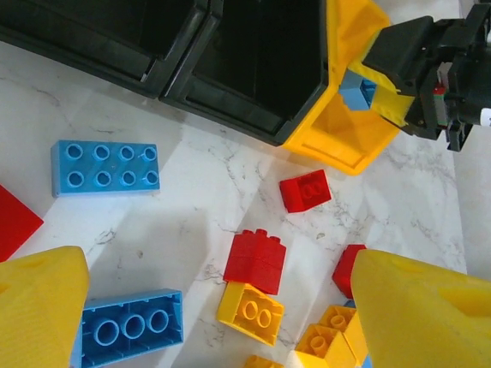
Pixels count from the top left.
Prompt: If the jaws kept going straight ahead, would they pass within 3 cm of the blue brick? Write 1 for yes and 0 for no.
Response: 0

Prompt: How far forward along the gripper's axis does the blue brick sit relative to the gripper's fingertips?
Response: 11 cm

